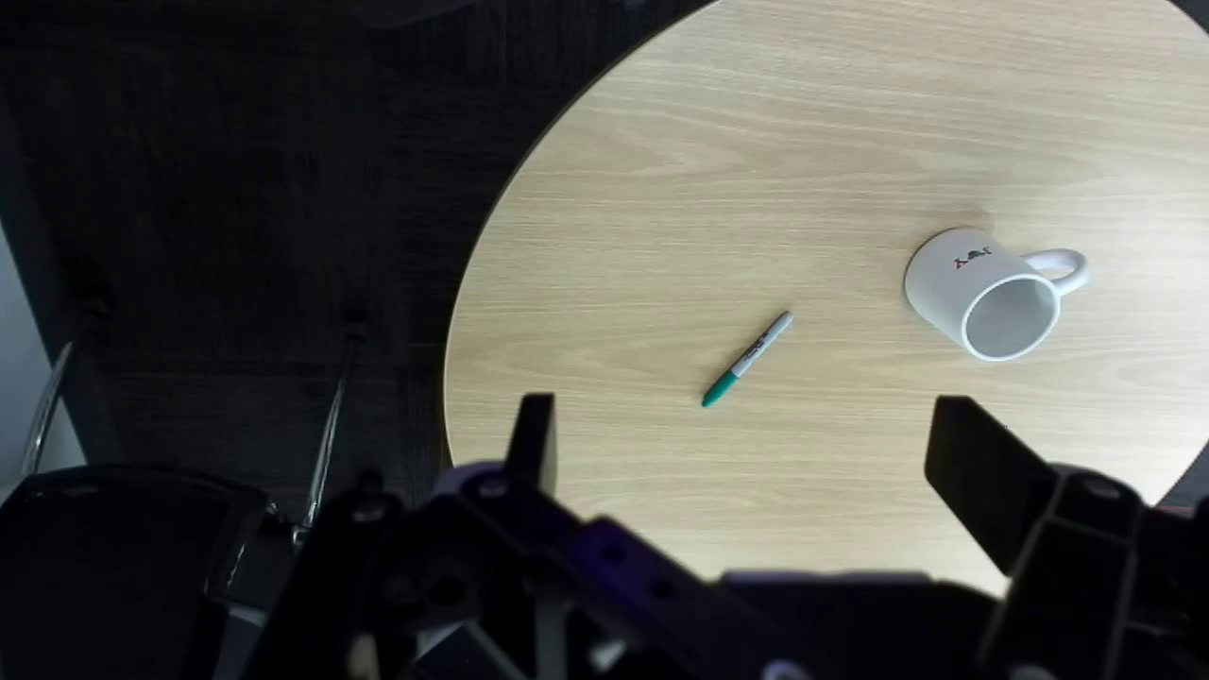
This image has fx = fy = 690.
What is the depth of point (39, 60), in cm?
120.4
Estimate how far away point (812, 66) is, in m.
0.598
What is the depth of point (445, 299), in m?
1.501
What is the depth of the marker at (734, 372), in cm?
71.2
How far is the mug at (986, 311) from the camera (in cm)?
62.3
